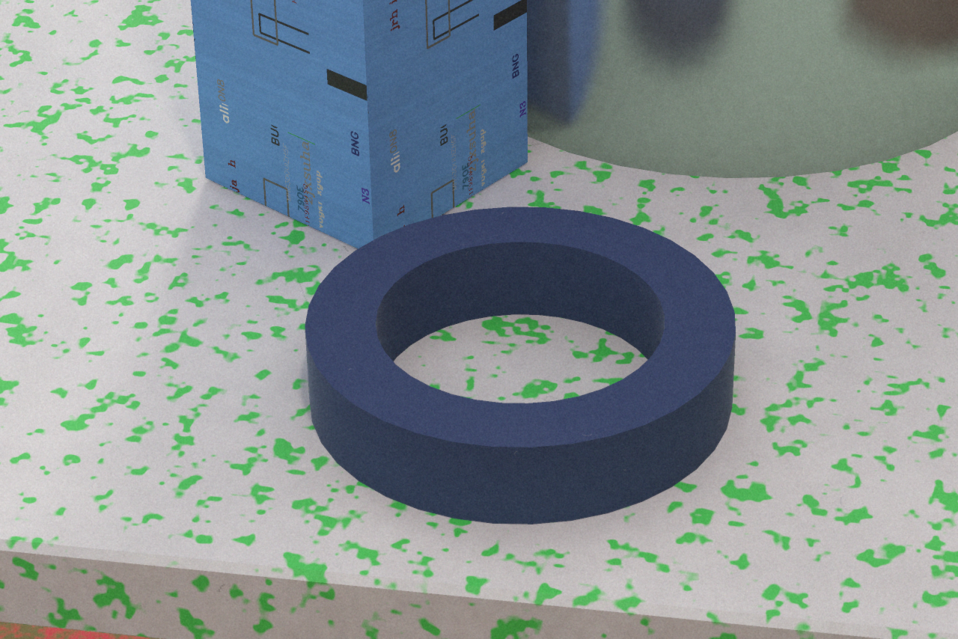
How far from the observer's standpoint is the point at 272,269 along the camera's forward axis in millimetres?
756

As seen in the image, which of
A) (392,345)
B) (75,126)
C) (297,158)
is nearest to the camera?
(392,345)

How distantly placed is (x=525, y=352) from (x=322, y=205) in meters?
0.085

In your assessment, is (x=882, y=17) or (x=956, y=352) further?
(x=882, y=17)

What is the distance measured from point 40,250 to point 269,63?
0.087 metres

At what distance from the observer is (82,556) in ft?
2.137

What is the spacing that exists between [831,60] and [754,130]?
0.031 m

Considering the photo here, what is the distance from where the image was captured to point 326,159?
755 mm

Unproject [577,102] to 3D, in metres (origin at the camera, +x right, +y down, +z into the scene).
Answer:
(0.030, -0.066, 0.797)

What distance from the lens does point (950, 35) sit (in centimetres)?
79.0

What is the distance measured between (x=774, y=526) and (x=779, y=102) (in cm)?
17.2

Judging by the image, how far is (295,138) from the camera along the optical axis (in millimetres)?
761

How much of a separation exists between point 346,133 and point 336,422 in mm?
107

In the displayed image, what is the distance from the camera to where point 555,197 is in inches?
31.00

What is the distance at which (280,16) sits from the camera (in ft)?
2.430

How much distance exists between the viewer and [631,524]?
0.656 meters

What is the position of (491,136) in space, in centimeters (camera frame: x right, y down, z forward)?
(0.4, -5.5, 78.4)

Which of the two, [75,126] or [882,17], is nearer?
[882,17]

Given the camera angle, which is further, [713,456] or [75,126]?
[75,126]

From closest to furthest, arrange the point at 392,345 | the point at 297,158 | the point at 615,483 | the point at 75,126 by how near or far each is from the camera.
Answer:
1. the point at 615,483
2. the point at 392,345
3. the point at 297,158
4. the point at 75,126

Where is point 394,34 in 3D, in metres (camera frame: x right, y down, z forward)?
(-0.024, -0.079, 0.730)

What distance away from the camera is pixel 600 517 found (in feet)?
2.161

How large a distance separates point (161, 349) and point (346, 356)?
0.232 ft
